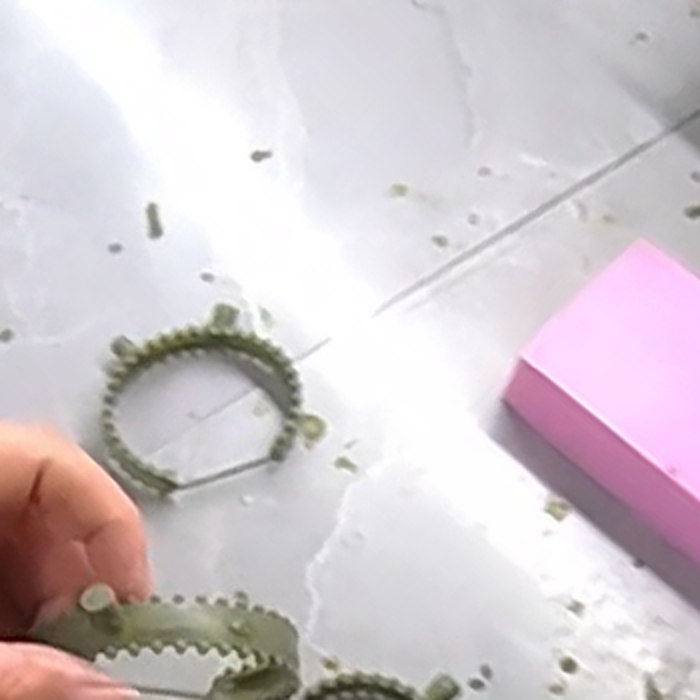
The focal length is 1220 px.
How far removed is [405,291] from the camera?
453 millimetres

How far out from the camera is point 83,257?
1.458 ft

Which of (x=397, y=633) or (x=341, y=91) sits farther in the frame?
(x=341, y=91)

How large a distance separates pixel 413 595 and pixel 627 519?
7.6 centimetres

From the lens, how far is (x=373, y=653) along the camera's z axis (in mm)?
376

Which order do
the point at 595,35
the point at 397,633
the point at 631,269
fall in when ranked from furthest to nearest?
the point at 595,35, the point at 631,269, the point at 397,633

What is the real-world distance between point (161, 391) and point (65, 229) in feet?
0.26

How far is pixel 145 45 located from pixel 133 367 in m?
0.16

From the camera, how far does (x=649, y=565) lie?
403 millimetres

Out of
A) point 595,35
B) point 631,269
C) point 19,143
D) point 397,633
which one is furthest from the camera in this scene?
point 595,35

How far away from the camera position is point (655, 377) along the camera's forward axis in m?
0.41

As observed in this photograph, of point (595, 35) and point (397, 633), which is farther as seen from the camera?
point (595, 35)

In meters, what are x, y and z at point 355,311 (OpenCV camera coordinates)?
(0.002, -0.014, 0.446)

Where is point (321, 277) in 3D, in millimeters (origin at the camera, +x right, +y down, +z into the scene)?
(-11, -27, 452)

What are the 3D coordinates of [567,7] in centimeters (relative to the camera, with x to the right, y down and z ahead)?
(9.2, -14.6, 53.7)

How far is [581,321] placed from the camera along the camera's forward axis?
0.41 metres

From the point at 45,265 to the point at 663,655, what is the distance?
0.25 metres

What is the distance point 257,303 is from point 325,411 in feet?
0.17

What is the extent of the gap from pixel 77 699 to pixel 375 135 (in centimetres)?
28.9

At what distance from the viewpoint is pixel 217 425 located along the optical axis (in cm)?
41.4

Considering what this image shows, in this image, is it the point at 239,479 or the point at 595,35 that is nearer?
the point at 239,479

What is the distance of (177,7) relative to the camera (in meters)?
0.52

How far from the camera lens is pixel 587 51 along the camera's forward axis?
524 mm
